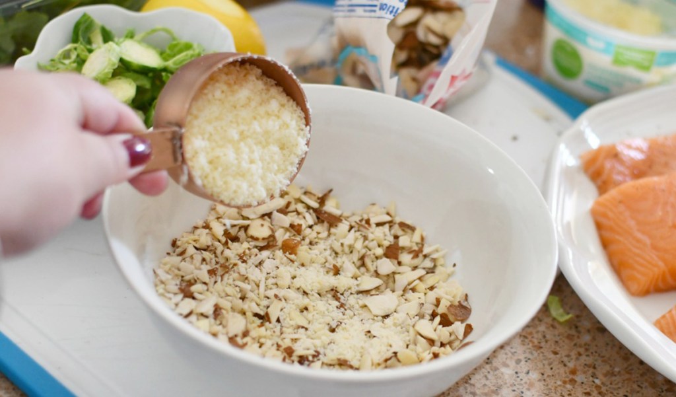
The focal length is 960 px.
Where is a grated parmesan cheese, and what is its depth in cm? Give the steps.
Pixel: (244, 137)
Edge pixels: (238, 62), (248, 204)
Apparent size = sqrt((248 - 238)^2 + (204 - 62)^2) = 142 px
Actual size ≈ 6.7 cm
Distance from the camera = focal length * actual size / apparent size = 960 * 6.7 / 142 = 45.3 cm
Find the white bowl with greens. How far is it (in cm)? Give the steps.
Pixel: (125, 47)
Edge pixels: (16, 61), (233, 43)
Apparent size = sqrt((233 - 16)^2 + (61 - 43)^2) = 218 px
Actual size ≈ 12.3 cm
Distance from the camera = focal length * actual size / apparent size = 960 * 12.3 / 218 = 54.2 cm
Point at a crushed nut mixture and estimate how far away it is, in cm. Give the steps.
Pixel: (317, 285)
Edge pixels: (163, 260), (469, 309)
Apparent size = sqrt((469 - 163)^2 + (309 - 260)^2) = 310 px
Actual size ≈ 15.2 cm
Distance from the camera = focal length * actual size / apparent size = 960 * 15.2 / 310 = 47.1 cm
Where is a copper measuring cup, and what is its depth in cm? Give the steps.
Pixel: (180, 109)
Edge pixels: (142, 171), (276, 61)
Apparent size = sqrt((276 - 142)^2 + (171 - 61)^2) = 173 px
Actual size ≈ 7.6 cm
Distance from the camera = focal length * actual size / apparent size = 960 * 7.6 / 173 = 42.2 cm
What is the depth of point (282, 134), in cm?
46.6
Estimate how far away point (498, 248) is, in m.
0.47
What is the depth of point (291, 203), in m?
0.51
